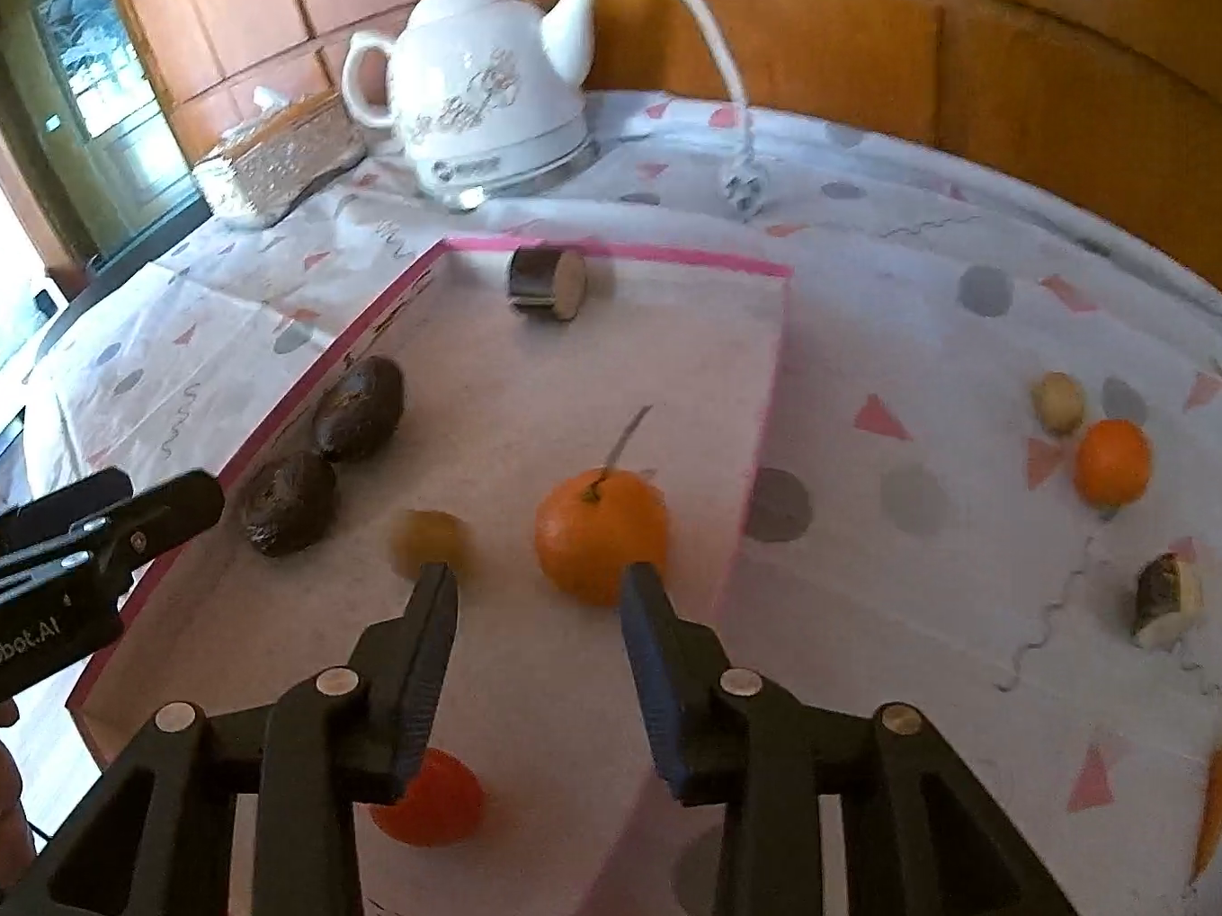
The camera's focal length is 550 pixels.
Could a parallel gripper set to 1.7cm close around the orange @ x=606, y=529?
No.

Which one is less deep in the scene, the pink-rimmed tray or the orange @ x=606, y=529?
orange

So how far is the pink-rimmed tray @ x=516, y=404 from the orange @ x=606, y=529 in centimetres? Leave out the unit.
9.7

